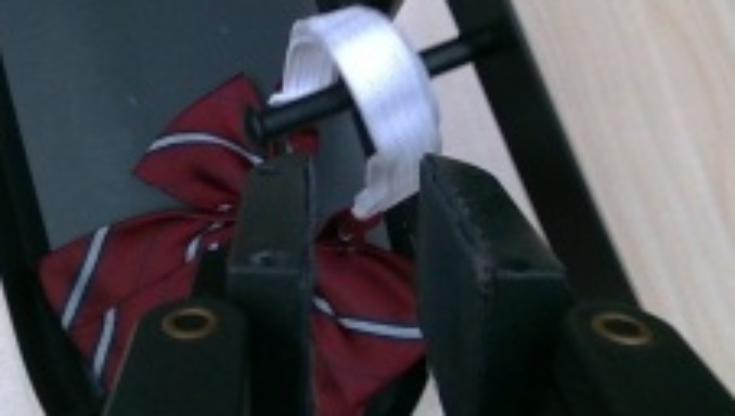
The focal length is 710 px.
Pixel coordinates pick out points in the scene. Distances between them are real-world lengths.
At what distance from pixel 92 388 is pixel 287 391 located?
0.23 m

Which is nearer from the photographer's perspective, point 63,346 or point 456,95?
point 63,346

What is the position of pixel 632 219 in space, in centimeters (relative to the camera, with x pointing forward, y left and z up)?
(31.7, -11.3, -0.4)

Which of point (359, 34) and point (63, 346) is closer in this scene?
point (359, 34)

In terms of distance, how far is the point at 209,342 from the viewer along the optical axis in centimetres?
6.7

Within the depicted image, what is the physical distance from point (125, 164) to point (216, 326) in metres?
0.23

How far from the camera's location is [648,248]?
318 mm

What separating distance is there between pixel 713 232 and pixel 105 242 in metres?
0.26

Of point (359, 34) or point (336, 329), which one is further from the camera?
point (336, 329)

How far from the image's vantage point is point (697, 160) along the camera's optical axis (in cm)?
32.4

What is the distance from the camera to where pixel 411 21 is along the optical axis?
1.006 feet

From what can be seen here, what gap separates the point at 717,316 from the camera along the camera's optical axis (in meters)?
0.32

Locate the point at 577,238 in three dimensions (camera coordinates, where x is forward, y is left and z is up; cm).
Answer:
(11.0, -3.1, -0.4)

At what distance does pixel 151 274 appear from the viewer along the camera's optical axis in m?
0.28

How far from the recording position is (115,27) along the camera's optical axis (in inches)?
11.07

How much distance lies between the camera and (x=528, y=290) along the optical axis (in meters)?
0.07

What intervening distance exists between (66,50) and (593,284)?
0.794 feet
